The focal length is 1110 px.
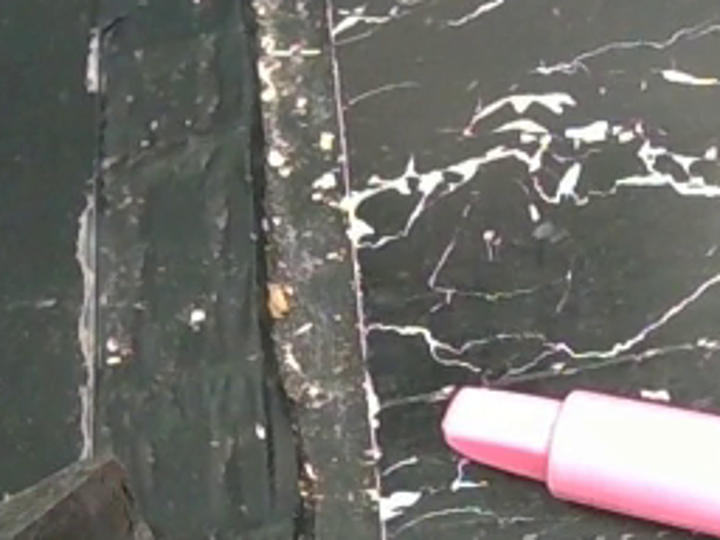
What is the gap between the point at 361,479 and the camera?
0.36 metres

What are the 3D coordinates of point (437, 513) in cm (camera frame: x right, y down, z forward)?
(2.4, 7.5, 33.6)

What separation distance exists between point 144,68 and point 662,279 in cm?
23.0

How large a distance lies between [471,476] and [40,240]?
0.640 feet

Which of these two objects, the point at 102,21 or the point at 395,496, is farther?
the point at 102,21

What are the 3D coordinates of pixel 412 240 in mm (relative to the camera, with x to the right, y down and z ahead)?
(18, -10, 383)

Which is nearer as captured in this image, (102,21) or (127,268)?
(127,268)

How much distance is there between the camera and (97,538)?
5.41 inches

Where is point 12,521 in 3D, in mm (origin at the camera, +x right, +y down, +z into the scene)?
(-37, 27, 118)

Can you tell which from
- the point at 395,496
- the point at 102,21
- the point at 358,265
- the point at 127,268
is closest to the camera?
the point at 395,496

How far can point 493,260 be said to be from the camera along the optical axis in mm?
370

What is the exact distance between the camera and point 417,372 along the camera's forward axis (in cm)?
36.0

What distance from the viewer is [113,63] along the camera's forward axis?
0.47m

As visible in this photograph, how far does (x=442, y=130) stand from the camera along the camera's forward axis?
0.40m

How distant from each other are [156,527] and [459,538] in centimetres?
10.3

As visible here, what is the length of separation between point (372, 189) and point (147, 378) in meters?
0.10

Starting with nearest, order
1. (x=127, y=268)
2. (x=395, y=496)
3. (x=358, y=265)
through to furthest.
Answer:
(x=395, y=496), (x=358, y=265), (x=127, y=268)

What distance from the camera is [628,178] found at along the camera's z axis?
1.209 ft

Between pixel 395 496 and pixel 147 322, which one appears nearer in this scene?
pixel 395 496

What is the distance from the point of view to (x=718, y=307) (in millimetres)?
338

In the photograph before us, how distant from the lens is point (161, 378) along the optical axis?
390 millimetres

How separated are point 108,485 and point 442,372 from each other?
220 mm

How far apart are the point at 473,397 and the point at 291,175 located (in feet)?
0.45
